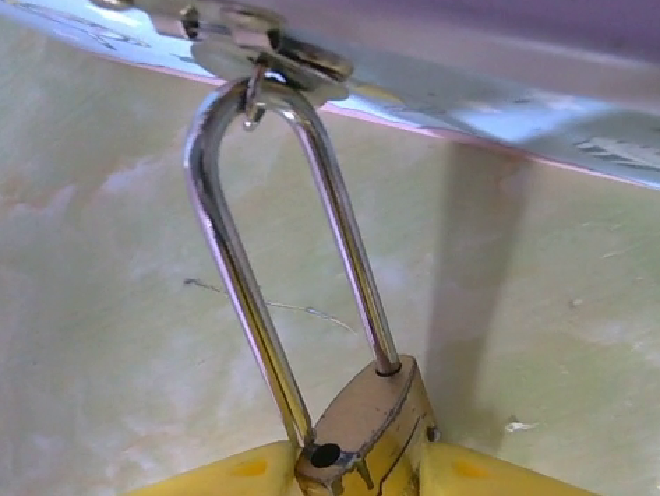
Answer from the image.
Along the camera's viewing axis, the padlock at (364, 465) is 8.2 centimetres out.
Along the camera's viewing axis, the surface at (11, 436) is 15.1 centimetres out.
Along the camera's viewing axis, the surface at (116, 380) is 13.9 centimetres out.
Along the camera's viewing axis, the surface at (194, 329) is 13.0 centimetres out.
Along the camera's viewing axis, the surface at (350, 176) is 11.6 centimetres out.
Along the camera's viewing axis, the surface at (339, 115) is 11.7 centimetres out.
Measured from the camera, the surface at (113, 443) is 13.9 centimetres away.
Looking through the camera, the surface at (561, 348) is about 10.2 centimetres away.
